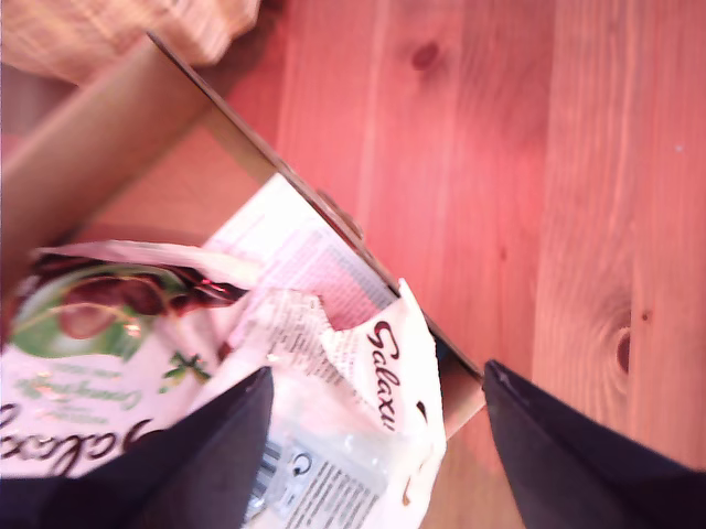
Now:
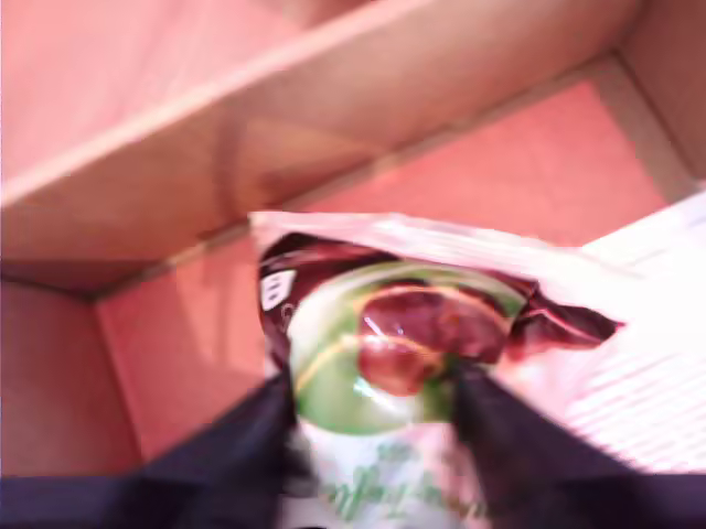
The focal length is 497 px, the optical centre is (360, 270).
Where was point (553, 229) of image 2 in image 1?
[204, 223]
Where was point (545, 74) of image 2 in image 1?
[172, 129]
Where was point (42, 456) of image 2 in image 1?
out of view
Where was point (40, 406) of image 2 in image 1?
out of view
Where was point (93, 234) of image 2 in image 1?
out of view
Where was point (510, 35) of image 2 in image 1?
[105, 135]
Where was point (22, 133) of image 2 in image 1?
out of view
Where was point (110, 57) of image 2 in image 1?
out of view
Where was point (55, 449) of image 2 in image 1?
out of view
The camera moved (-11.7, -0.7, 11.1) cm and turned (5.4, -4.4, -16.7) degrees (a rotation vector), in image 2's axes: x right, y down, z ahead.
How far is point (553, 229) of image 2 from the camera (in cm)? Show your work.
Same point in image 1: (204, 223)
Lens distortion: small
Corrected for the turn = (204, 223) rotated by (-5.4, 4.4, 16.7) degrees = (258, 234)
Disparity in x = 258 - 553 = -295 px
Pixels from centre = 258 - 360 = -102 px
Depth = (focal length · move right - pixels from centre · move ahead) / disparity = (497 · (-11.7) - (-102) · 11.1) / (-295) = (-5814.9 - (-1132.2)) / (-295) = -4682.7 / (-295) = 15.9 cm
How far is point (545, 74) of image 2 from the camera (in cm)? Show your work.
Same point in image 1: (172, 129)
Lens distortion: small
Corrected for the turn = (172, 129) rotated by (-5.4, 4.4, 16.7) degrees = (257, 140)
Disparity in x = 257 - 545 = -288 px
Pixels from centre = 257 - 360 = -103 px
Depth = (focal length · move right - pixels from centre · move ahead) / disparity = (497 · (-11.7) - (-103) · 11.1) / (-288) = (-5814.9 - (-1143.3)) / (-288) = -4671.6 / (-288) = 16.2 cm
